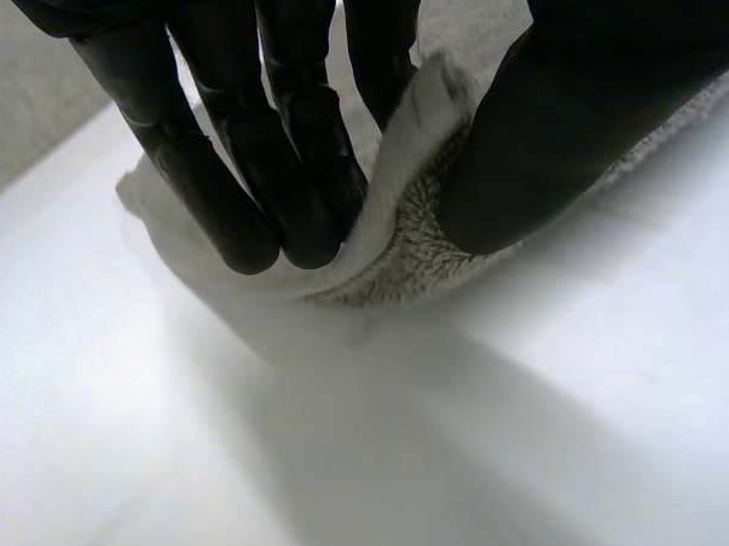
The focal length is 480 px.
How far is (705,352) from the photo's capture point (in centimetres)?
15.3

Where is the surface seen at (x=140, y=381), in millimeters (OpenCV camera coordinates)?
(-117, 57, 247)

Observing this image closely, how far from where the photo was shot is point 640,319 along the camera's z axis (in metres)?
0.165

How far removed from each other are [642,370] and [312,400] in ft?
0.401

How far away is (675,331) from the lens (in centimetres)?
15.9

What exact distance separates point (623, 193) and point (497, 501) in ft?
0.445

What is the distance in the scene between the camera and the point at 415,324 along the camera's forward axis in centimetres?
19.8

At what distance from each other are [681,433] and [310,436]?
0.415ft

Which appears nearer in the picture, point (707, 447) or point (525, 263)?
point (707, 447)

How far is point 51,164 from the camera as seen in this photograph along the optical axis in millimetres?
540

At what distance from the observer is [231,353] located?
0.760ft

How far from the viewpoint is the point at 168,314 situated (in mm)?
272

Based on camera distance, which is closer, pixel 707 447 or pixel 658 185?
pixel 707 447

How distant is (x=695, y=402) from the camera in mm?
146

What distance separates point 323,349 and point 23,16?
0.582m

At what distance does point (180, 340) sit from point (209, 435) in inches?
2.59

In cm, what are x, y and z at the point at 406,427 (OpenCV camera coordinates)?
(1.6, 5.7, 17.4)

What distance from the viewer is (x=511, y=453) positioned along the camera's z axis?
156 mm

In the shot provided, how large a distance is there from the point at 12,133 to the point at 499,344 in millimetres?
634

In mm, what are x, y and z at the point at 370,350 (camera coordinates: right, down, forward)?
(2, 33, 199)
